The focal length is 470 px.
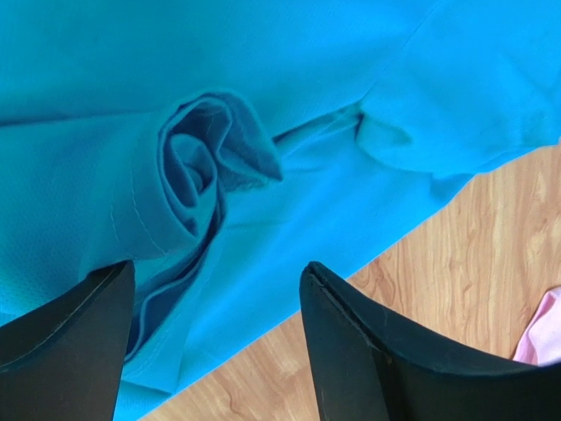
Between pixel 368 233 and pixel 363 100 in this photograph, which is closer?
pixel 363 100

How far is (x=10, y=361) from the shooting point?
0.066 meters

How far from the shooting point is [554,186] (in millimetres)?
372

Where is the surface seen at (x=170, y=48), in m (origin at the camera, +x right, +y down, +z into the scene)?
(-0.041, -0.059, 0.167)

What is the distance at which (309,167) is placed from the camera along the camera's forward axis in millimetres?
230

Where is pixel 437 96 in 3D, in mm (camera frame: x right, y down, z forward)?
(72, -53, 229)

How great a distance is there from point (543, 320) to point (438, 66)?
334mm

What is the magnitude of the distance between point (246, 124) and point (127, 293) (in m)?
0.077

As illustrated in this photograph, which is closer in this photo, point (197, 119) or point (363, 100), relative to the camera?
point (197, 119)

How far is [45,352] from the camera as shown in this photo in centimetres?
7.2

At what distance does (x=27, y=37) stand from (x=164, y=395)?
0.603 ft

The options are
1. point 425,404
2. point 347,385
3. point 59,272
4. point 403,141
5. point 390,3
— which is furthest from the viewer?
point 403,141

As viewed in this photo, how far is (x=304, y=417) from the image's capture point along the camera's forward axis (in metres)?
0.349

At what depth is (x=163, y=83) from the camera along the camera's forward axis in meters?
0.170

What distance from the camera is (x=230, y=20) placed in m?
0.173

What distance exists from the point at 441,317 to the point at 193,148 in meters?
0.287

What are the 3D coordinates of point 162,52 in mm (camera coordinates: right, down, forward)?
(-43, -58, 166)

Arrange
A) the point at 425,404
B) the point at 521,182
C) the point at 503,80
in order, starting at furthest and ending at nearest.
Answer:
the point at 521,182 → the point at 503,80 → the point at 425,404

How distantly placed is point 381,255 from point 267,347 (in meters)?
0.092

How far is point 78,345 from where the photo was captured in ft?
0.289

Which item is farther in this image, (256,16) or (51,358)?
(256,16)

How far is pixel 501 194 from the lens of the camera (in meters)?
0.342

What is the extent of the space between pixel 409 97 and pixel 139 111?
0.120 m
